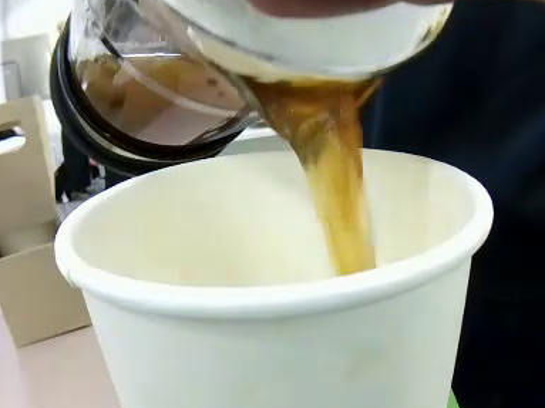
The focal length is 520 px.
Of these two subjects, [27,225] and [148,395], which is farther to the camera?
[27,225]

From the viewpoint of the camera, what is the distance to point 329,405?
7.1 cm

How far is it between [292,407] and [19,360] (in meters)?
0.439

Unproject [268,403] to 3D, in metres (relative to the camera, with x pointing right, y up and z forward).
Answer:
(-0.001, -0.028, 0.070)

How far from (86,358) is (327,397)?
407mm

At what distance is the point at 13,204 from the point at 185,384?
51.1 centimetres

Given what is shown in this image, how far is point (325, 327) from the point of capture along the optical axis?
0.216ft

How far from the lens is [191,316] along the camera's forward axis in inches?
2.56

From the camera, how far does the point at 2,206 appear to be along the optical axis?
19.79 inches

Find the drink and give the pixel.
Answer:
[336, 176]

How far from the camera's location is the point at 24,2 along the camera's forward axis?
5262 mm

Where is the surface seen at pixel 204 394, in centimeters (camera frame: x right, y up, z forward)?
(-1.0, -2.8, 7.2)

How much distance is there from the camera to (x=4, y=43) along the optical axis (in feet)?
17.234

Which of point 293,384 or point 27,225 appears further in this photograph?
point 27,225

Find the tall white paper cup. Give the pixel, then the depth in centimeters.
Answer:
(286, 390), 6.9 centimeters

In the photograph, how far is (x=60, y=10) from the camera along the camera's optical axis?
550.5 cm

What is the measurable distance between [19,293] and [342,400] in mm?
444

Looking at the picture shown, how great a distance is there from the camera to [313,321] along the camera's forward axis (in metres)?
0.065

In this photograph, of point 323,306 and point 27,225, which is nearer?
point 323,306
